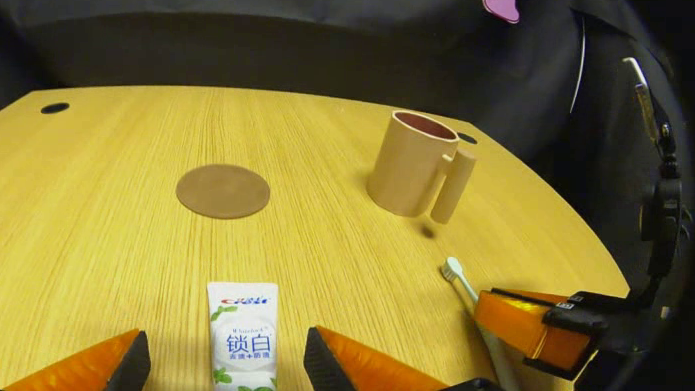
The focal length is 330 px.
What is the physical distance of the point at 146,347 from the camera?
0.380 ft

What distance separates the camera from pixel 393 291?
0.243 metres

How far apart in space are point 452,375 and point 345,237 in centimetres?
16.1

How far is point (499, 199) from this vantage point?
48.2 cm

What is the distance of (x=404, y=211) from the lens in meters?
0.333

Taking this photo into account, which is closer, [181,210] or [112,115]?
[181,210]

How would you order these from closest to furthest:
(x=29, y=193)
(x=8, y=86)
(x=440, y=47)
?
(x=29, y=193) → (x=8, y=86) → (x=440, y=47)

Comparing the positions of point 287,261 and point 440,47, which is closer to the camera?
point 287,261

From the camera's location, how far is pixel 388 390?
97 mm

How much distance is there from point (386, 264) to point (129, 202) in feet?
0.764

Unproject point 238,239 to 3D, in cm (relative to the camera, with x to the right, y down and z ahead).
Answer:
(-8.4, 3.9, 23.7)

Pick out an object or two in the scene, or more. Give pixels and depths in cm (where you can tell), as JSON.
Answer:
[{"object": "wooden desktop", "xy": [44, 241], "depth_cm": 15.9}, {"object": "cup", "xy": [413, 163], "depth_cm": 30.1}, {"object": "white toothpaste tube", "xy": [244, 381]}, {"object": "round brown coaster", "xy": [223, 192], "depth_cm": 28.3}, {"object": "toothbrush", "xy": [462, 286], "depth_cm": 27.3}]

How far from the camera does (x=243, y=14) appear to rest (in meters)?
0.485

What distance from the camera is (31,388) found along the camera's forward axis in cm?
4.7

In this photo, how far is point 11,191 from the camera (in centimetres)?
17.9

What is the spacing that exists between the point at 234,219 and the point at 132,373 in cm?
17.7

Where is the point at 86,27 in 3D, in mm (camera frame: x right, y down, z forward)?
(-430, -375, 364)

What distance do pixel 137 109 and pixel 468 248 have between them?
51.0 centimetres
